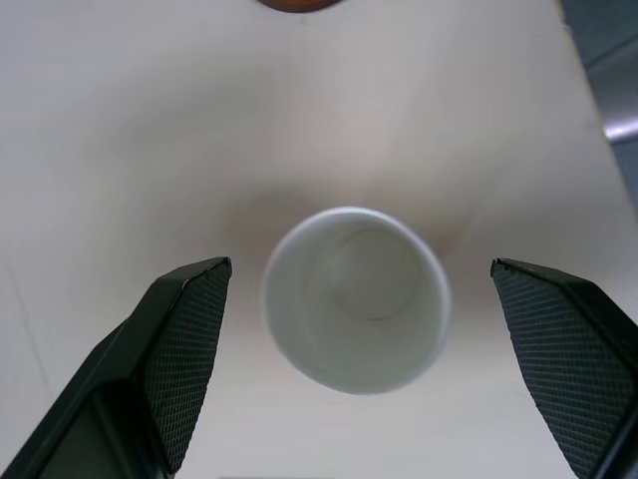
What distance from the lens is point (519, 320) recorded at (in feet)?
0.299

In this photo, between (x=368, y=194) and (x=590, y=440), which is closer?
(x=590, y=440)

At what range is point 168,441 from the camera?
6.5 cm

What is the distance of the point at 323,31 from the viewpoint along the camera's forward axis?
0.228 m

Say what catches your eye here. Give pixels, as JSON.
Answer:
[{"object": "cup", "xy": [354, 297]}]

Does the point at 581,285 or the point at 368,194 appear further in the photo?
the point at 368,194

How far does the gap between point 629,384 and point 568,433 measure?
0.066 ft

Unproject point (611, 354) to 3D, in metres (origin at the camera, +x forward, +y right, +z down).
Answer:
(0.062, 0.047, 0.018)

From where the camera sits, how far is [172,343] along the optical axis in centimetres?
6.7

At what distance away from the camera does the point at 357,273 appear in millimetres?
206

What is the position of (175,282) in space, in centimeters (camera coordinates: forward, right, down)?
(7.5, -2.8, 0.8)

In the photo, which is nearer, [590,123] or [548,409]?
[548,409]

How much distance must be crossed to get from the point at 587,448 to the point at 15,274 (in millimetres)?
365

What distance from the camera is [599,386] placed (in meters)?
0.065

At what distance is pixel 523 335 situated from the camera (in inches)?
3.52

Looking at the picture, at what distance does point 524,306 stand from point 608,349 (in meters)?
0.026

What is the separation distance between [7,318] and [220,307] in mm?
306

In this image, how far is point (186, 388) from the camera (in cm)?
7.2
